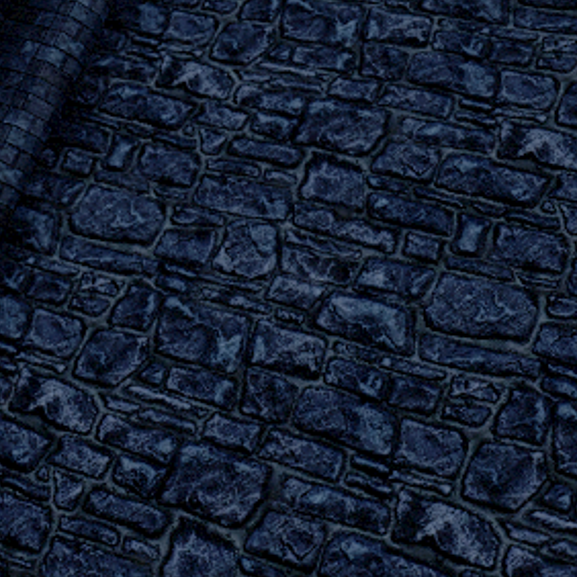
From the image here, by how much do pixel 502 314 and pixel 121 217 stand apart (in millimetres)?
3656

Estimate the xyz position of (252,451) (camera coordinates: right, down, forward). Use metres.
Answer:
(-0.28, 1.35, 5.59)

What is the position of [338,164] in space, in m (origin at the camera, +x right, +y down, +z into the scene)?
(0.49, -1.20, 6.18)

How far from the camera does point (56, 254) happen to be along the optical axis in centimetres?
639

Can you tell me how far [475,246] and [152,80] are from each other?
3.70 m

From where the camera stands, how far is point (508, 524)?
5.11 metres

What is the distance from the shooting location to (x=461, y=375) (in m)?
5.47

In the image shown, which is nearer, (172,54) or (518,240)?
(518,240)

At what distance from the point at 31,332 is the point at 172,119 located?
2.46m

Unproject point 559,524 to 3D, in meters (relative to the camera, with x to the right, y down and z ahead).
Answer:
(2.11, 1.82, 5.05)

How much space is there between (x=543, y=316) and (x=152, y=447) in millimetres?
3520

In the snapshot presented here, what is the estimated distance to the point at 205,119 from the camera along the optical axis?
6.55 m

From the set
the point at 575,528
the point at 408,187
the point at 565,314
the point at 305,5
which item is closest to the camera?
the point at 575,528

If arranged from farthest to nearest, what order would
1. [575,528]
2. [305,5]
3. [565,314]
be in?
[305,5] > [565,314] > [575,528]

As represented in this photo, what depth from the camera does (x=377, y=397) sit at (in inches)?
218

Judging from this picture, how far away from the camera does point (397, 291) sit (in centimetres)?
576

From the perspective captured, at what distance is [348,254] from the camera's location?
5.92 metres

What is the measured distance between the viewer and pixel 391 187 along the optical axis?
6.03 m

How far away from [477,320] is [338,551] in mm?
2206

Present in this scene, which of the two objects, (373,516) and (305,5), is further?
(305,5)

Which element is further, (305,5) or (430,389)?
(305,5)

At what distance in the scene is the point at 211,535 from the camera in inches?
215

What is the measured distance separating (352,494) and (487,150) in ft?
10.8
